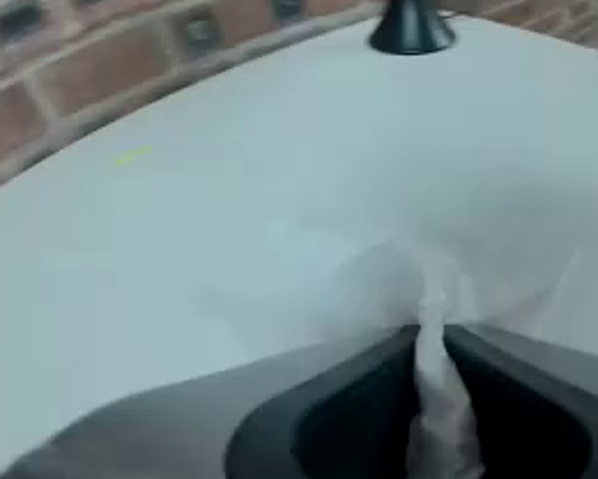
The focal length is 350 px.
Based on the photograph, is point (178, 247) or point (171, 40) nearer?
point (178, 247)

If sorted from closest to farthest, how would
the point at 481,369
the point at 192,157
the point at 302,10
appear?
1. the point at 481,369
2. the point at 192,157
3. the point at 302,10

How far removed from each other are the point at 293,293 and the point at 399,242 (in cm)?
5.1

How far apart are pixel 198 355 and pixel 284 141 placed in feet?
0.468

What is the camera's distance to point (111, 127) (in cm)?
31.2

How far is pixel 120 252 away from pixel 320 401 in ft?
0.545

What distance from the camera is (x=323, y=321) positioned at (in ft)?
0.485

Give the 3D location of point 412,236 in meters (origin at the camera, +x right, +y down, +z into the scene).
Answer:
(0.053, 0.000, 0.159)

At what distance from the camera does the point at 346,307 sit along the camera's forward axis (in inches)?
5.67

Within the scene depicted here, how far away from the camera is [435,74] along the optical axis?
25.1cm

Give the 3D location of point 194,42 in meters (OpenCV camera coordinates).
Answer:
(-0.112, -0.182, 0.313)

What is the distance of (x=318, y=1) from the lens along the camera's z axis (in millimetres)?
339

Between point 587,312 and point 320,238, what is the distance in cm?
12.4

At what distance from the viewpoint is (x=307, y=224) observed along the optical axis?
182 millimetres

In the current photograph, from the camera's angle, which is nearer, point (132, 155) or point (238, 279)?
point (238, 279)

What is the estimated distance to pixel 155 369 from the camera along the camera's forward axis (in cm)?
15.3

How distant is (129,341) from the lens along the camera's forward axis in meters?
0.165

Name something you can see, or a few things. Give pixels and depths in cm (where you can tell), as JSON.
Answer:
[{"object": "white tissue", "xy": [438, 475]}, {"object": "tabletop", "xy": [134, 242], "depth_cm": 20.6}]
